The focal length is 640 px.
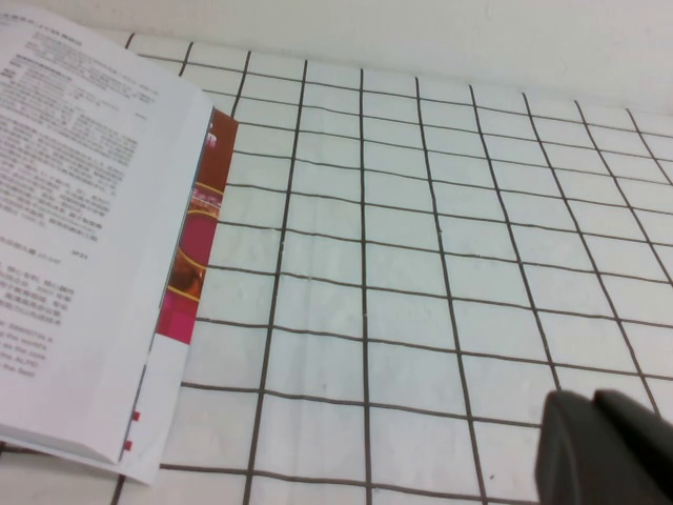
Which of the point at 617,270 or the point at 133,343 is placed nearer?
the point at 133,343

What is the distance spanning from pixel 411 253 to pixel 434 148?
0.125 m

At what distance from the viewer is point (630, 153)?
51.1cm

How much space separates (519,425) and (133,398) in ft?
0.563

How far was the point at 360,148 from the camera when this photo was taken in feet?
1.473

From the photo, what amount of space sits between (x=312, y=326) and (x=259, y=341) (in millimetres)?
29

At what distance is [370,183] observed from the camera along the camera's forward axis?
419 millimetres

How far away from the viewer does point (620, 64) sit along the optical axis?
54.4 centimetres

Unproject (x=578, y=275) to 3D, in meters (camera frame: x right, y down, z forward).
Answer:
(0.146, 0.005, 0.384)

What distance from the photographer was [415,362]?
310mm

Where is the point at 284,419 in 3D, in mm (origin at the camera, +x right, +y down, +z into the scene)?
(-22, 66, 274)

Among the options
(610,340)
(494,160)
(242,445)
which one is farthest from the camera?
(494,160)

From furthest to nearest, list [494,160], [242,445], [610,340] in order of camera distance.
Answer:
1. [494,160]
2. [610,340]
3. [242,445]

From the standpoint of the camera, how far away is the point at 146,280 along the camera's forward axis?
1.021ft

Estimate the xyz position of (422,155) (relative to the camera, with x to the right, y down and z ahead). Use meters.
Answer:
(0.062, -0.079, 0.456)

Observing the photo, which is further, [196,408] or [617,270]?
[617,270]

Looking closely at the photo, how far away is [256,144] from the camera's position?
16.89 inches

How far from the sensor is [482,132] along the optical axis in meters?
0.495

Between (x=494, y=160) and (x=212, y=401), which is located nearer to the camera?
(x=212, y=401)

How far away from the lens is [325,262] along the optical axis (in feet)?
1.160

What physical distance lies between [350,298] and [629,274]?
182 millimetres

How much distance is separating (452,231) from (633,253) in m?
0.120

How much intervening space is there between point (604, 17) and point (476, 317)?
0.318 metres
